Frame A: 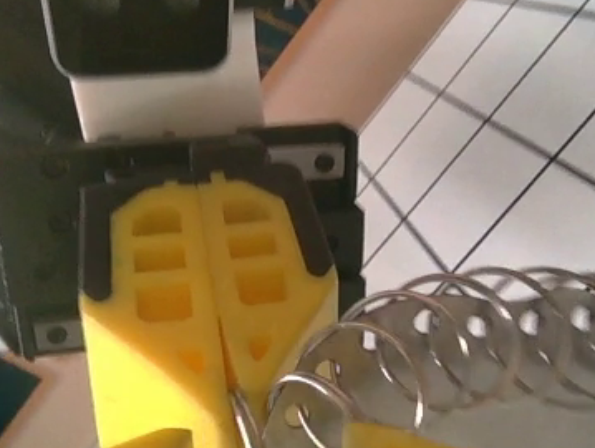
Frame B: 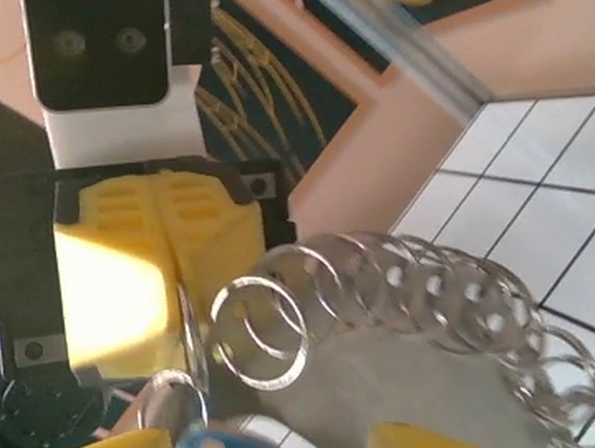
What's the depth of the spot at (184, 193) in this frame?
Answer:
17.7 centimeters
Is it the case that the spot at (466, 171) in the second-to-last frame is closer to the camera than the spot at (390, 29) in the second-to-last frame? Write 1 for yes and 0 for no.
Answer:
1
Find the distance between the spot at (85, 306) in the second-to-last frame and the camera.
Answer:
12.1 centimeters
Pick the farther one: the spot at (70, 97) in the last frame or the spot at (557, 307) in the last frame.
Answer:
the spot at (557, 307) in the last frame
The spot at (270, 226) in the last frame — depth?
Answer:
22.8 centimeters
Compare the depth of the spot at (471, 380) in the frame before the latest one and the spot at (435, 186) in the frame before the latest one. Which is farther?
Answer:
the spot at (435, 186) in the frame before the latest one
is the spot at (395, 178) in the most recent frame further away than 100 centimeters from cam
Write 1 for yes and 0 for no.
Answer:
0
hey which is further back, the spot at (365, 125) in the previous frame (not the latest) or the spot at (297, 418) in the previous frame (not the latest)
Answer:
the spot at (365, 125) in the previous frame (not the latest)
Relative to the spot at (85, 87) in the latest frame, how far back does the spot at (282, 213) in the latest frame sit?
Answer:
3.5 centimeters
